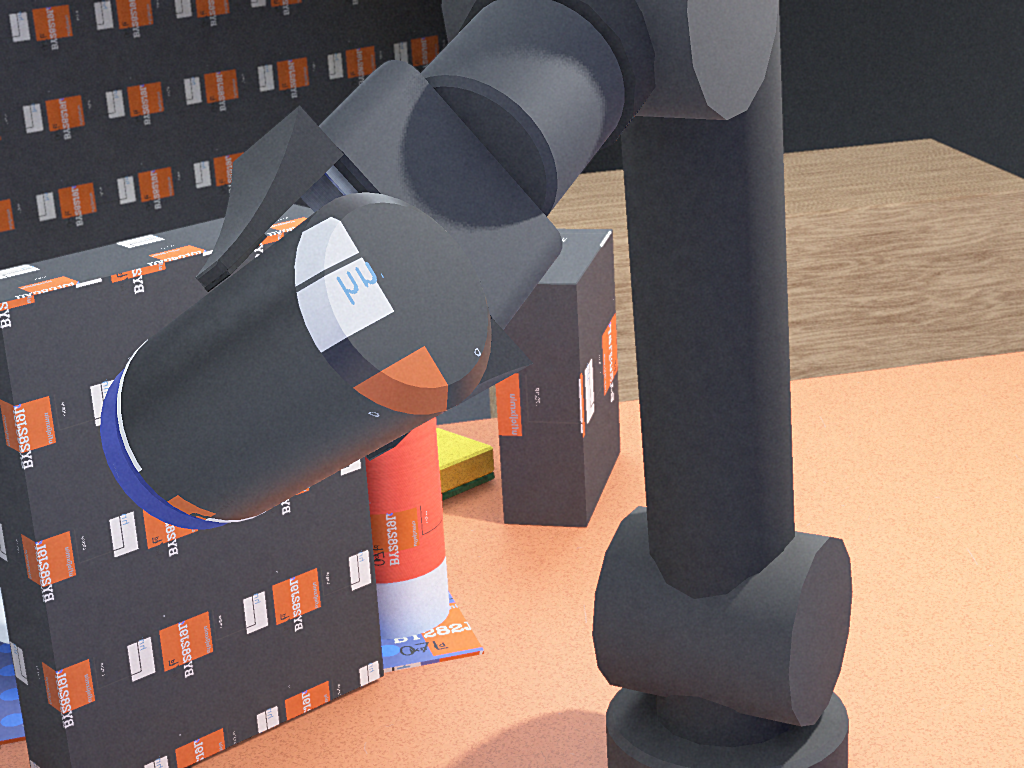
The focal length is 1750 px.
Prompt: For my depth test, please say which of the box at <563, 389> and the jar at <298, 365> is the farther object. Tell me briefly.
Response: The box is further away.

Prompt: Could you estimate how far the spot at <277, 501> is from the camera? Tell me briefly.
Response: Looks like 0.572 metres.

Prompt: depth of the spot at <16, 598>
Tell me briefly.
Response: The depth is 0.941 metres.

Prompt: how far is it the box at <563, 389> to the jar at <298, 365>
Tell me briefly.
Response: It's about 0.759 metres.

